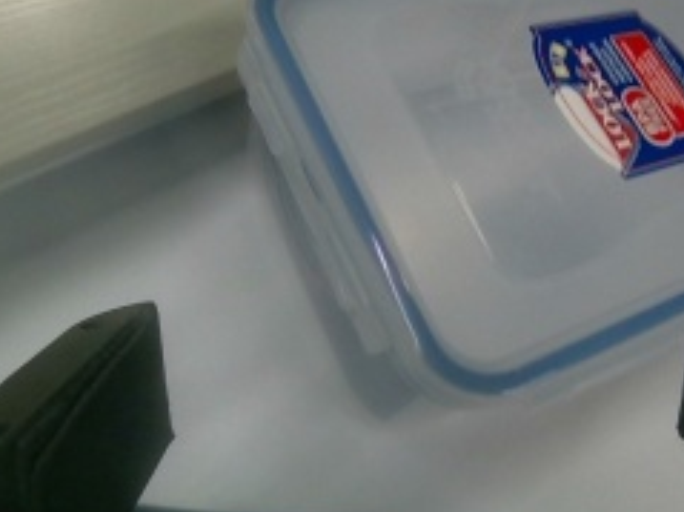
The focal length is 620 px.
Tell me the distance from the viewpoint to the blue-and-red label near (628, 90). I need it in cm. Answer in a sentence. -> The range from the camera to the blue-and-red label near (628, 90) is 17.5 cm.
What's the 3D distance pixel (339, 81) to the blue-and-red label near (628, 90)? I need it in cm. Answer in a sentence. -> In the real scene, pixel (339, 81) and the blue-and-red label near (628, 90) are separated by 8.4 cm, point to point.
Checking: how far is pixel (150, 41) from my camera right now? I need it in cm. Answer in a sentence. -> Pixel (150, 41) is at a depth of 20.8 cm.
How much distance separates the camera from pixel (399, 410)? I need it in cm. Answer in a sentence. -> The camera sees pixel (399, 410) at a depth of 18.5 cm.
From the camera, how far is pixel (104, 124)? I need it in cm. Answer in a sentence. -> The depth at pixel (104, 124) is 19.4 cm.
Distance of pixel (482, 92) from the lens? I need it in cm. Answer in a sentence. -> The z-distance from the camera to pixel (482, 92) is 16.3 cm.
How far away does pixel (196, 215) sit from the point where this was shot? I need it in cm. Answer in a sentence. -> The camera is separated from pixel (196, 215) by 19.8 cm.
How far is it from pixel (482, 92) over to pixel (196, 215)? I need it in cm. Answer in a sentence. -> From pixel (482, 92) to pixel (196, 215) it is 9.4 cm.
